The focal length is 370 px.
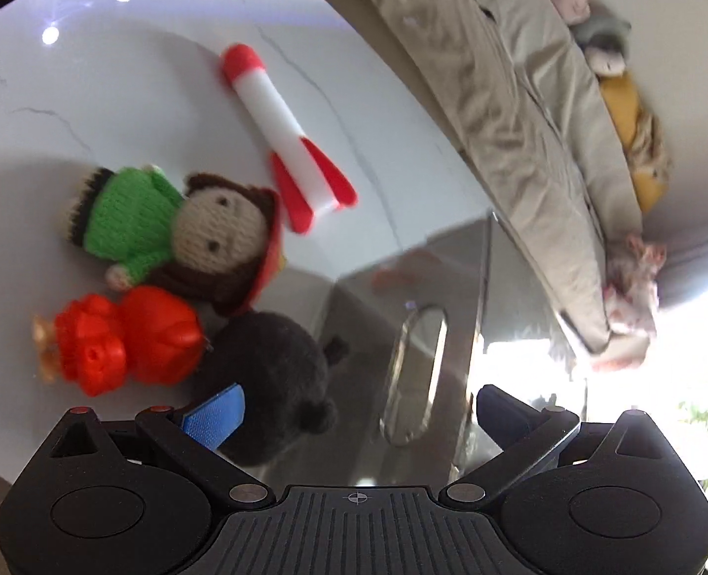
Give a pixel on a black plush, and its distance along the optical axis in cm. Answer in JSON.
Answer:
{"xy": [277, 385], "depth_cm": 17.2}

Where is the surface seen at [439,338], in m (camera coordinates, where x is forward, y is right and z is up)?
(0.180, 0.043, -0.025)

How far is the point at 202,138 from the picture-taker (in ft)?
0.788

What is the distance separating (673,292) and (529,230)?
1.187m

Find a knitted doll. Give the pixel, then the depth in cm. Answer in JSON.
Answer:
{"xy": [173, 228], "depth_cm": 17.4}

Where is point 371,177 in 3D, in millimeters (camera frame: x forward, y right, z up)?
(372, 18, 114)

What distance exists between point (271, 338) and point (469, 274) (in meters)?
0.108

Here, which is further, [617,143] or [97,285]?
[617,143]

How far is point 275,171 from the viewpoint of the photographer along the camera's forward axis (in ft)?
0.918

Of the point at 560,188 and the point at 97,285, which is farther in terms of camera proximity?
the point at 560,188

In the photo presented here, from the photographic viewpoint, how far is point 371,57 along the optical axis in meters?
0.437

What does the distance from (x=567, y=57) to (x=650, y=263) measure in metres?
1.060

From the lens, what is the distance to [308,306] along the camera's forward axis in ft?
0.922

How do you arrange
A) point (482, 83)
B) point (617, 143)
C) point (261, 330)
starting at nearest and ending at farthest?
point (261, 330) < point (482, 83) < point (617, 143)

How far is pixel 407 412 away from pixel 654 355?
5.653 ft

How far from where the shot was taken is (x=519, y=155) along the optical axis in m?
0.894

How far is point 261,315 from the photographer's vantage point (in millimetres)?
199

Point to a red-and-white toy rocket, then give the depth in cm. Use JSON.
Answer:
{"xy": [282, 129], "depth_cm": 26.6}

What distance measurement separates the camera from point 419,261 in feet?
0.717

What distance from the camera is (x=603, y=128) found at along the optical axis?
1.214 meters

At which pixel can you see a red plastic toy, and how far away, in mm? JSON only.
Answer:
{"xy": [124, 339], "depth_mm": 149}

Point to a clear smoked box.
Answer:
[419,316]
